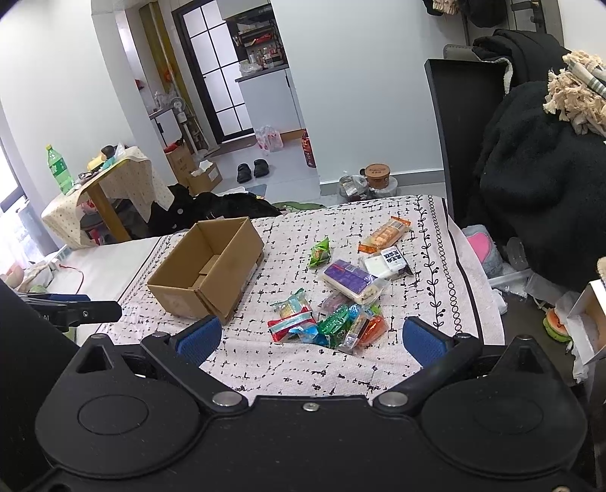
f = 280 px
[request] What depth does the camera see the white packet seen at (390, 261) at in centimetres?
[reply] 44.2 cm
[request] Range to point (238, 353) in centimetres?
[reply] 40.6 cm
[request] Work out which of point (505, 277) and point (404, 140) is closer to the camera.
[reply] Point (505, 277)
[request] Is point (189, 129) in excess of 200 cm from the lens? True or false?
[reply] True
[request] whats closer to the camera point (449, 200) or point (212, 49)
[reply] Point (449, 200)
[request] From where this photo was taken, how far away is point (126, 221) in centimetres?
[reply] 158.7 cm
[request] How far are point (212, 49) and the white packet seen at (390, 261) from each other in centimetres?
[reply] 328.3 cm
[request] Point (238, 353) is how far from point (404, 140) in centimetres?
[reply] 136.6 cm
